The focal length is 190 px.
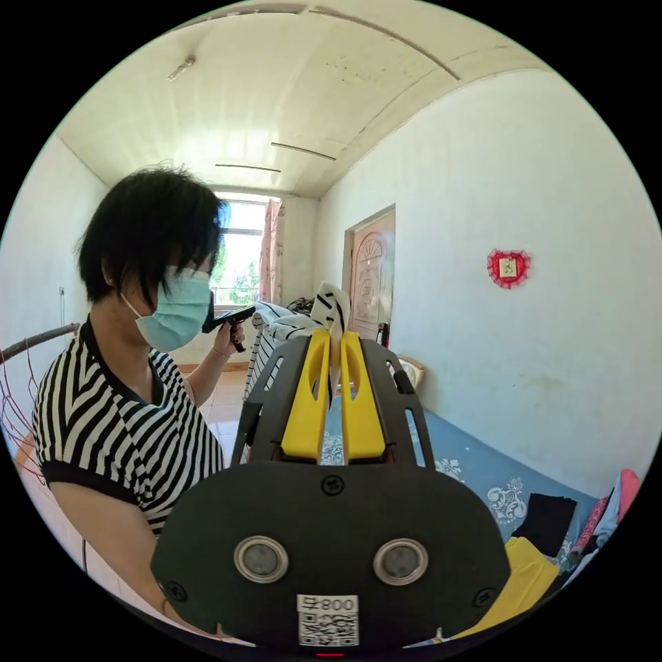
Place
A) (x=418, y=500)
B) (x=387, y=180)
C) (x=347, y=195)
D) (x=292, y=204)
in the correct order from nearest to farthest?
(x=418, y=500), (x=387, y=180), (x=347, y=195), (x=292, y=204)

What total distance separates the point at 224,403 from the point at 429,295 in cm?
284.7

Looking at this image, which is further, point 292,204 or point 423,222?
point 292,204

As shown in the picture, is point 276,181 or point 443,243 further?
point 276,181

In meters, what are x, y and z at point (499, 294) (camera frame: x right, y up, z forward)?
(1.123, 0.276, 0.975)

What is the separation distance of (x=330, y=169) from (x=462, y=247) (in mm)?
2765

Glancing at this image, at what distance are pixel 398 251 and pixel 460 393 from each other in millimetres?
1483

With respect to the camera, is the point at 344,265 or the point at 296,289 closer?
the point at 344,265

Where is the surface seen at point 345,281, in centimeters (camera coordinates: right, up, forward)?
(24.7, 86.1, 297.1)

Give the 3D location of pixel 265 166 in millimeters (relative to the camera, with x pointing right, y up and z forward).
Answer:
(-1131, 2947, 2480)

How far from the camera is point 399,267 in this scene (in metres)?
1.855

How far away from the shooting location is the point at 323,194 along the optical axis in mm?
3452

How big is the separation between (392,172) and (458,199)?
1.096 meters

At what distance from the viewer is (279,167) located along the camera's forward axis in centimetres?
252.8

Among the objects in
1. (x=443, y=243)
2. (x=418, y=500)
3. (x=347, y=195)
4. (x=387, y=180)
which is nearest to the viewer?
(x=418, y=500)

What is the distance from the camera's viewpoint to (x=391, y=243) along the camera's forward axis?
78.85 inches

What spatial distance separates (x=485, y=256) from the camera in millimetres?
1036

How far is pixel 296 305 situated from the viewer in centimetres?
313.2

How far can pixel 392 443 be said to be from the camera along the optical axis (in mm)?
61

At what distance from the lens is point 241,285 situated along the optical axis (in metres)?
3.546

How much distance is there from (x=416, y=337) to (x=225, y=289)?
11.465ft

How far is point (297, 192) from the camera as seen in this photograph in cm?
340.3

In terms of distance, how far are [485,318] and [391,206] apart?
1.625m
